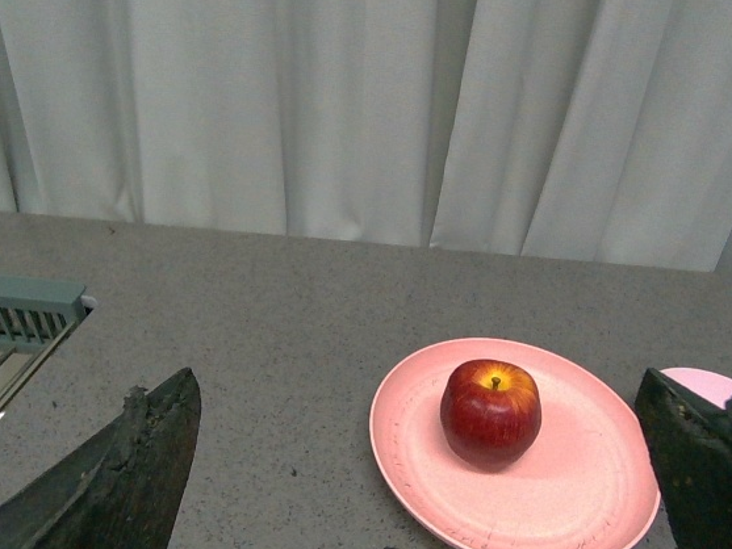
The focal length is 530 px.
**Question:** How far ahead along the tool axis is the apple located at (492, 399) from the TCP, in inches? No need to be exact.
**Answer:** Approx. 8 in

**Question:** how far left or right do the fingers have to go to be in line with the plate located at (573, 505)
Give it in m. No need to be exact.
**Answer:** 0.15 m right

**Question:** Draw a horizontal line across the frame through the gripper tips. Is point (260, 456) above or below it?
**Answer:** Below

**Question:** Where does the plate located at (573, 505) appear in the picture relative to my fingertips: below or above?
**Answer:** Below

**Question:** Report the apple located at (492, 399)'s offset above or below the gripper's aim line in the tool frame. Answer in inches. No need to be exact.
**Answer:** 8 in down

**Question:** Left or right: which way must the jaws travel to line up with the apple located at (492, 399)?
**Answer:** Right

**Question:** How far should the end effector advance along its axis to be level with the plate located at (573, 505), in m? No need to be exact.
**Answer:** Approx. 0.18 m

